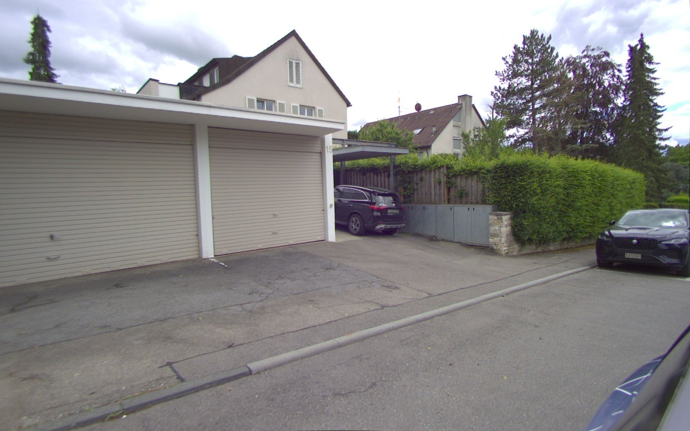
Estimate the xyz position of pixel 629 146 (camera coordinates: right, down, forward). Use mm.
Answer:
(26356, -5741, 32567)

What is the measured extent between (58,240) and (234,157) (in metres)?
3.93

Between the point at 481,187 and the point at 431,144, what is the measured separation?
23793 millimetres

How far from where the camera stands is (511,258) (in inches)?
394

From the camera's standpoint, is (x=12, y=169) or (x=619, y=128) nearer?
(x=12, y=169)

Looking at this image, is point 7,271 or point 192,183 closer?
point 7,271

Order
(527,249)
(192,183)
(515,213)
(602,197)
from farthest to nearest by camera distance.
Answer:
(602,197), (527,249), (515,213), (192,183)

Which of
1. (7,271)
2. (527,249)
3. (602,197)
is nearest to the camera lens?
(7,271)

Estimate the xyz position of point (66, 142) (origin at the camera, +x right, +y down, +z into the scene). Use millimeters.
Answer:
(-5230, -1264, 6806)

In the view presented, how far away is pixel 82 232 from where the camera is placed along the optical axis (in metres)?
7.01

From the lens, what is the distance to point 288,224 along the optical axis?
10.0 metres

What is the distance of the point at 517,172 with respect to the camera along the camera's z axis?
35.4 ft

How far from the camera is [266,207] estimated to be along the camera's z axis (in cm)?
957

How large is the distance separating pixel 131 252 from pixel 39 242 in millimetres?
1517

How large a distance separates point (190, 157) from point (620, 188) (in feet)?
56.9

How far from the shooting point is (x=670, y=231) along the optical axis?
8.69 m

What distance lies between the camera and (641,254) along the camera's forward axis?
899 cm

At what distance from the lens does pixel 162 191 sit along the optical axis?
791 cm

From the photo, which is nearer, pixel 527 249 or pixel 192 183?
pixel 192 183

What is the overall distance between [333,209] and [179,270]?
6.85 meters

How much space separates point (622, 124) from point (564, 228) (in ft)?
122

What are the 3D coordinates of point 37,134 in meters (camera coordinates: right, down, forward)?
(-5.54, -1.35, 6.52)

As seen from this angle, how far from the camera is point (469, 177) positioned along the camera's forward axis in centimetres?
1242
